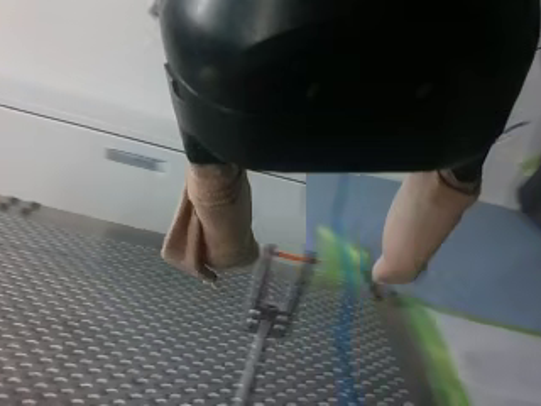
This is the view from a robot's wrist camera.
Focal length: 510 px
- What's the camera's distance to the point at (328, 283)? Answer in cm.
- about 73.2 centimeters
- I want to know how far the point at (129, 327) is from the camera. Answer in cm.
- about 50.1 centimeters
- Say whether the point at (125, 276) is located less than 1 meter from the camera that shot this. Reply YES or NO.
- YES
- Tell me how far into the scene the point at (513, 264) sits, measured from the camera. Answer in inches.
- about 39.1 inches
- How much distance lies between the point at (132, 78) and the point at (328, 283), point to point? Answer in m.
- about 0.848 meters
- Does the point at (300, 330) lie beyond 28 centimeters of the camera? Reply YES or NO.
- YES
